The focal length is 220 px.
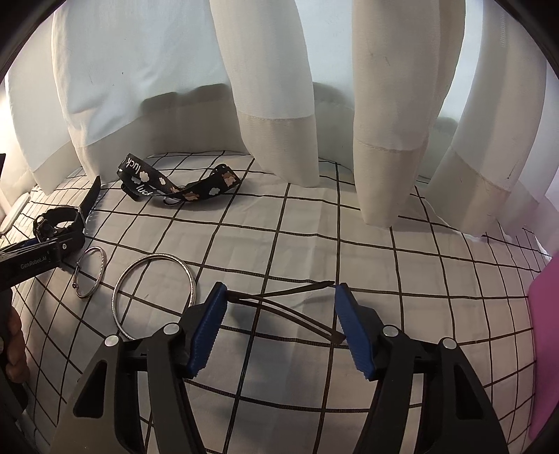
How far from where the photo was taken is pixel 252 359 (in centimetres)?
10.7

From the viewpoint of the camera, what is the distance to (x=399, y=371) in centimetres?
5.3

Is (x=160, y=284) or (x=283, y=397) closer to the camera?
(x=283, y=397)

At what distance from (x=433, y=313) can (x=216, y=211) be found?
0.632 feet

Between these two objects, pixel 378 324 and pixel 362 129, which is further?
pixel 362 129

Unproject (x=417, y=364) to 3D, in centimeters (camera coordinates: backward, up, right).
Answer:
(-6.0, -4.9, 5.3)

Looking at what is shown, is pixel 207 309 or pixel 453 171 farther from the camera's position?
pixel 453 171

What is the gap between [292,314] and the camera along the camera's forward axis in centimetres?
12.4

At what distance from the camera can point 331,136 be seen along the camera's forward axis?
21.7 cm

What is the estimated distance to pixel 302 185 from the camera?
199 mm

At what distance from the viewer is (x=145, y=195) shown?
7.92 inches

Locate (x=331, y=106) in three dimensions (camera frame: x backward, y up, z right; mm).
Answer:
(-193, 140, 54)

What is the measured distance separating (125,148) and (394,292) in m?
0.345

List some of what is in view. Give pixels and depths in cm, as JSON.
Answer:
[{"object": "thin dark hairpin", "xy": [286, 310], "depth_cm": 12.6}, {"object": "white curtains", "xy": [272, 105], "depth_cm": 14.1}]

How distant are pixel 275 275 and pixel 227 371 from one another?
7.0 cm

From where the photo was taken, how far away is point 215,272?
143 mm

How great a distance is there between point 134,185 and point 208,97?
0.132 metres

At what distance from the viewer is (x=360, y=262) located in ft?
0.485
